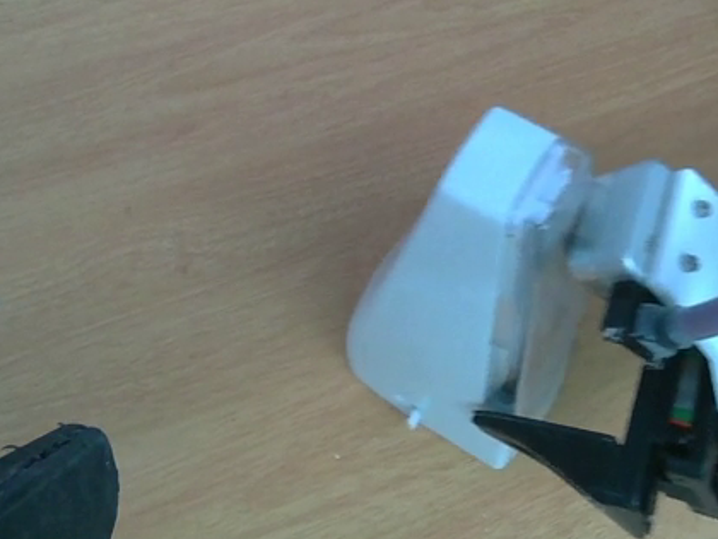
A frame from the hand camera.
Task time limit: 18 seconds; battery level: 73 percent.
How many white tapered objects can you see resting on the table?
One

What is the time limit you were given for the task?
18 seconds

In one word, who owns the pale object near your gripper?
Unknown

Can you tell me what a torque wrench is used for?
A torque wrench is used to tighten bolts or nuts to a set torque.

Could you check which is nearer to the camera, the surface at (207, 240) or the surface at (576, 529)? Tell me briefly.
The surface at (576, 529) sits closer.

What's the camera's distance to the surface at (347, 512) (cm)? No need to be exact. Tell me briefly.
About 35 cm.

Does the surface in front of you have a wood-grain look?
Yes, the surface has a visible wood grain.

The metronome at (470, 284) is less than 50 cm from camera, true? Reply YES or NO.
YES.

